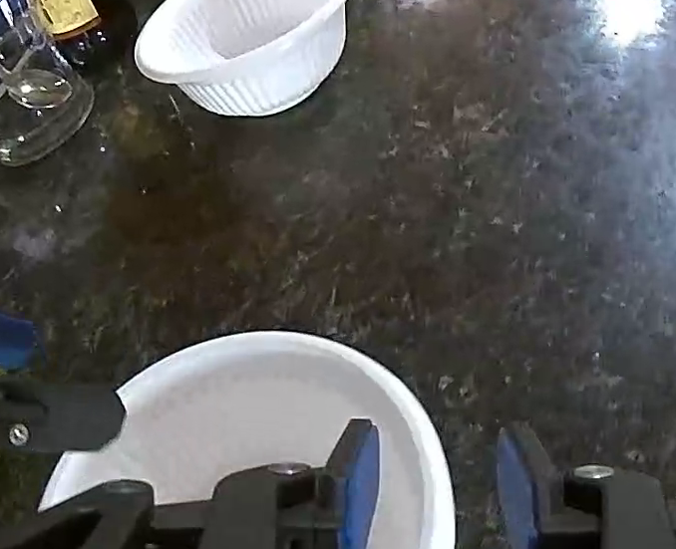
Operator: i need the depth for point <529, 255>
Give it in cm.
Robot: About 29.8 centimetres from the camera.
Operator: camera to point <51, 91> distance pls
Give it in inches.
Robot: I'd estimate 17.9 inches.
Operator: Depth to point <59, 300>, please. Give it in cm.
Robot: It's 36.7 centimetres away.
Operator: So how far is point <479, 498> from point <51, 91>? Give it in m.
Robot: My estimate is 0.375 metres.
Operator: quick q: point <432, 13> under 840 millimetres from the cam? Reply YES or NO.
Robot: YES
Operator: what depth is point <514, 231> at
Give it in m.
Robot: 0.308 metres from the camera.
